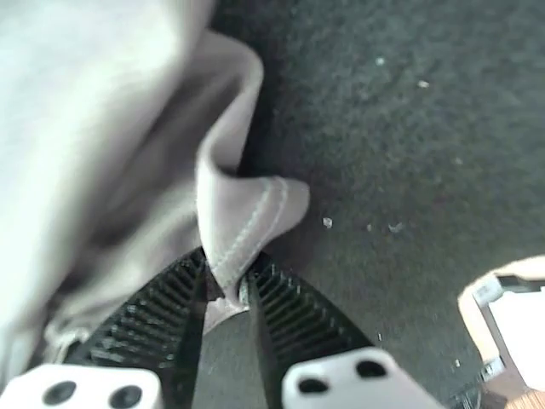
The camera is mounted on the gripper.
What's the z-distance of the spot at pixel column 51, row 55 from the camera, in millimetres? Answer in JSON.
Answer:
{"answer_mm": 93}
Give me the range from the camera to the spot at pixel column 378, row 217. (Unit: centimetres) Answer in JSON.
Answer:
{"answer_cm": 12.6}
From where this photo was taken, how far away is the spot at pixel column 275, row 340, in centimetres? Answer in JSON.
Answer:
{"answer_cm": 9.1}
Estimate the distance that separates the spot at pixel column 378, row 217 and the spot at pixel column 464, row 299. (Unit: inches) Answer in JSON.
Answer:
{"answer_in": 2.0}
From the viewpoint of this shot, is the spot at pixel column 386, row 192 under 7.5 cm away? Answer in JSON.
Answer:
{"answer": false}
